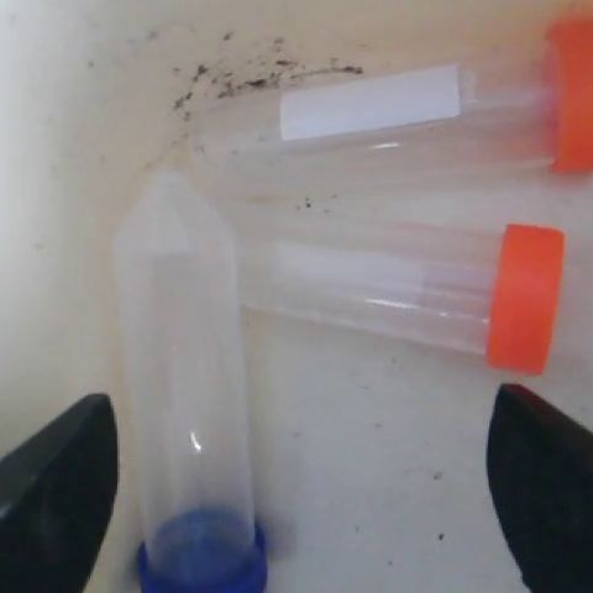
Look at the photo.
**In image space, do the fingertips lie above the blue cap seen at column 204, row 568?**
yes

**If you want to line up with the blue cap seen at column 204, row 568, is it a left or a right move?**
left

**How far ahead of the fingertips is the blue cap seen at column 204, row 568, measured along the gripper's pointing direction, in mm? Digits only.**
25

